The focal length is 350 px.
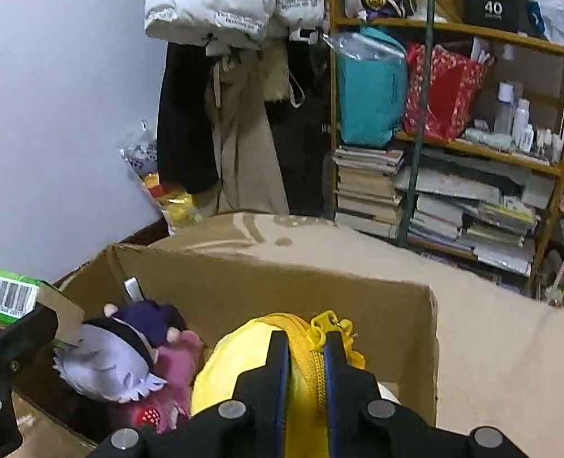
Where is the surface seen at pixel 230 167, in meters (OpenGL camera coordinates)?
(-0.165, 0.197, -1.096)

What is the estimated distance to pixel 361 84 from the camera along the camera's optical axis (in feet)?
2.774

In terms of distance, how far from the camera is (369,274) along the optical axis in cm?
41.0

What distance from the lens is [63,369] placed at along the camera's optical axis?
177 millimetres

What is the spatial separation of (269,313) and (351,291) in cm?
6.6

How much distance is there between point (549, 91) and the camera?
2.593 ft

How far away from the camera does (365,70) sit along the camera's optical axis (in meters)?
0.814

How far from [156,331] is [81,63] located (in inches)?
40.81

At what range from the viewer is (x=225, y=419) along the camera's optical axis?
6.8 cm

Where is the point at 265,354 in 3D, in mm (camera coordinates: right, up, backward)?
(-6, -45, -119)

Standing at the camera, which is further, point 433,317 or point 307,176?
point 307,176

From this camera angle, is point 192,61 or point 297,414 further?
point 192,61

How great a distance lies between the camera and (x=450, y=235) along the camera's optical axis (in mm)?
962

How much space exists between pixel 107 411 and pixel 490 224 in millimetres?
1039

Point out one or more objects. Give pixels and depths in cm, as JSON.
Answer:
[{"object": "yellow plush pouch", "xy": [229, 357], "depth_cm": 12.3}, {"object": "box", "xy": [284, 285], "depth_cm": 23.1}, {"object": "purple hat", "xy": [120, 358], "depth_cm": 19.2}]

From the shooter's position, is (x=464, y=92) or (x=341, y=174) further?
(x=341, y=174)

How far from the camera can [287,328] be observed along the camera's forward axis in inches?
4.96

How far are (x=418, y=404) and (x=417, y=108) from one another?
84.7 centimetres
